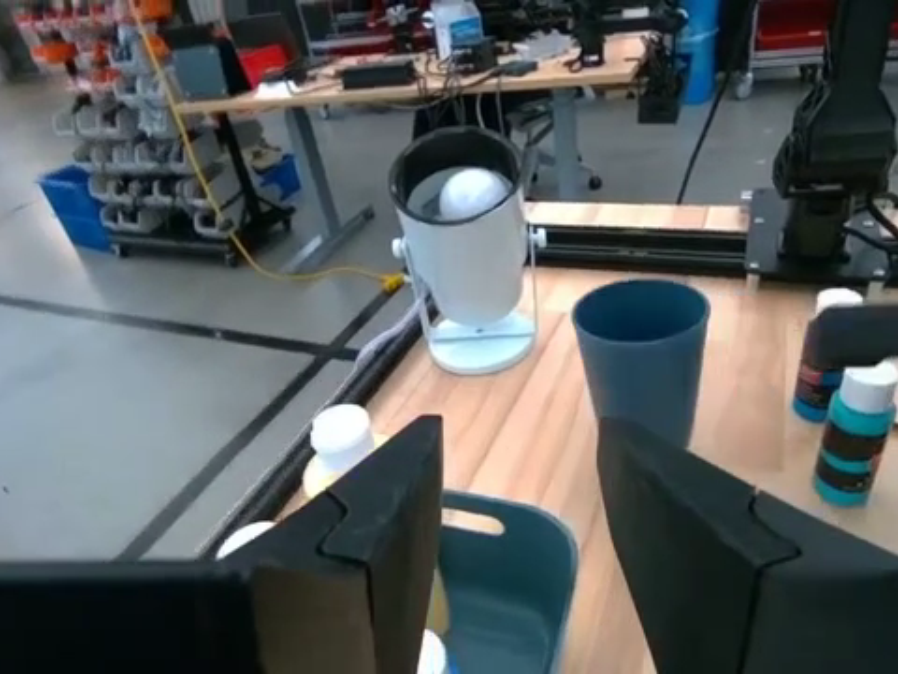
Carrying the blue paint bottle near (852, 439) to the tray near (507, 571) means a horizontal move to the left in the frame.
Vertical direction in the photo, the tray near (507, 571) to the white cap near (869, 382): up.
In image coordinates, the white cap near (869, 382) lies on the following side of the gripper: right.
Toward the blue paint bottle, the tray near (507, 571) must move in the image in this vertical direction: up.
